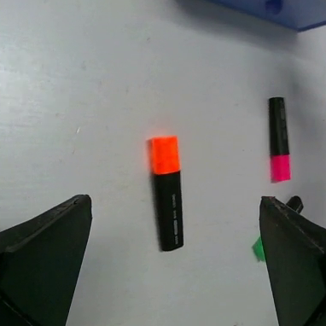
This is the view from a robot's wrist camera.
**Sideways, where's the orange-capped highlighter at (166, 192) compared to the fingertips?**
1.2 cm to the left

**How far must the jaws travel forward to reach the level of the orange-capped highlighter at (166, 192)?**
9.0 cm

